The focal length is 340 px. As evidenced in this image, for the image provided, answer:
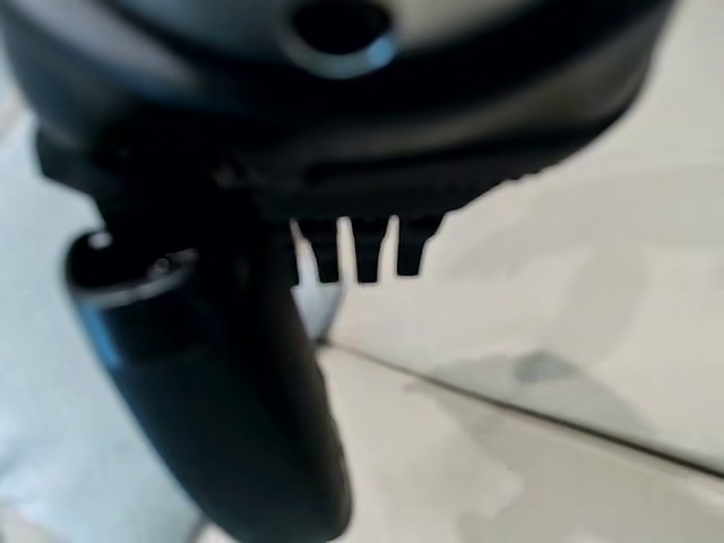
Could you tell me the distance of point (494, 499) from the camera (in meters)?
0.218

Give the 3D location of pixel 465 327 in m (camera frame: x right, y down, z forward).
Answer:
(0.085, 0.036, 0.278)

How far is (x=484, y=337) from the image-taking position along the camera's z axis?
0.867ft

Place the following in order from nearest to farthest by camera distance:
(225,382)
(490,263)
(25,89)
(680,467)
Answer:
(25,89) → (225,382) → (680,467) → (490,263)

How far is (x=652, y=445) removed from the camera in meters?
0.182

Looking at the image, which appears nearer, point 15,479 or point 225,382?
point 225,382

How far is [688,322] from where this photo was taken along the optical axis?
0.192 meters

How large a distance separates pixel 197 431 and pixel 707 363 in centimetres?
24.5

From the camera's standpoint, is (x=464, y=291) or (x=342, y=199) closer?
(x=342, y=199)

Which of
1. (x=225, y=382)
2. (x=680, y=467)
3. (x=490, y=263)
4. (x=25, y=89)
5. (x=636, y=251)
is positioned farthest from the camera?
(x=490, y=263)

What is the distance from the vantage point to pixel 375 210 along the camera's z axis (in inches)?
2.86

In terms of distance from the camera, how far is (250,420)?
0.242 ft

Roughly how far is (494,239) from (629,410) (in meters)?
0.152

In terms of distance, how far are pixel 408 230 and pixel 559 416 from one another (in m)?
0.175

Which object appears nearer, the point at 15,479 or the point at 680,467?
the point at 680,467

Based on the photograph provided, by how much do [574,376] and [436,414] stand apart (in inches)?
3.97

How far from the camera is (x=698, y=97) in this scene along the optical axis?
0.232 m

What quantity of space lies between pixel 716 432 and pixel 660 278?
0.087m

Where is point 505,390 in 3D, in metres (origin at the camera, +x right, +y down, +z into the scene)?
(0.101, 0.076, 0.240)

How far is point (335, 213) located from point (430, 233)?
0.196 feet

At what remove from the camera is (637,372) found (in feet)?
0.649

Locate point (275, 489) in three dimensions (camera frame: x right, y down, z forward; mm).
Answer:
(-21, 52, 86)

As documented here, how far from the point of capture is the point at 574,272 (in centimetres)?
24.1
